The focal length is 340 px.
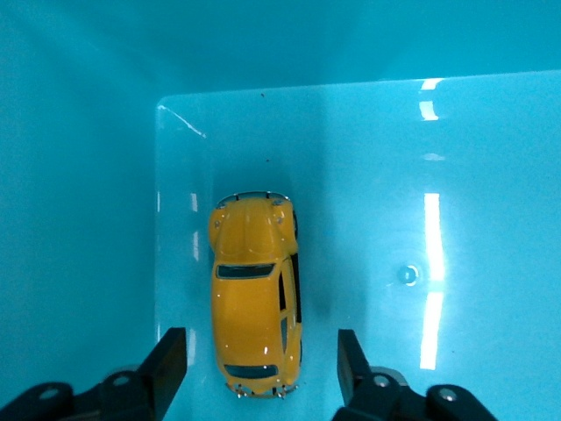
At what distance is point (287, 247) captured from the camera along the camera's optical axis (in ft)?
0.58

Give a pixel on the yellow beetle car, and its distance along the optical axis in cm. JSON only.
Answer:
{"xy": [255, 295], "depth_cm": 16.0}

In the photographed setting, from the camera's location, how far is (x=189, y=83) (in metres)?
0.19

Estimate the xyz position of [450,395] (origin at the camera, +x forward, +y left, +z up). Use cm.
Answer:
(9.9, -4.9, -5.3)

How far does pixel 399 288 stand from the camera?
18.5 cm

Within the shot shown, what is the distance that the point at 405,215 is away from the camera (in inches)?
7.26

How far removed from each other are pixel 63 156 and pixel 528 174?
0.22 metres

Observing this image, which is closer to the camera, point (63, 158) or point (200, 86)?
point (63, 158)

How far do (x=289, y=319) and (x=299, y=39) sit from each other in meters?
0.13

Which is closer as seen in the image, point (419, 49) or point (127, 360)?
point (419, 49)

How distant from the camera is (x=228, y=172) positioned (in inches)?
7.88

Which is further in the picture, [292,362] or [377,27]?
[292,362]

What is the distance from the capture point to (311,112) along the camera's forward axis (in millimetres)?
192

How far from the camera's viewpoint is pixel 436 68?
0.17 meters

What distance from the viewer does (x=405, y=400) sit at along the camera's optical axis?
0.349 ft

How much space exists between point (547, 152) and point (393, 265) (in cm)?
9.7

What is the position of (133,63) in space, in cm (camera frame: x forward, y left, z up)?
(16.3, 7.3, 7.3)

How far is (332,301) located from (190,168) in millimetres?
113
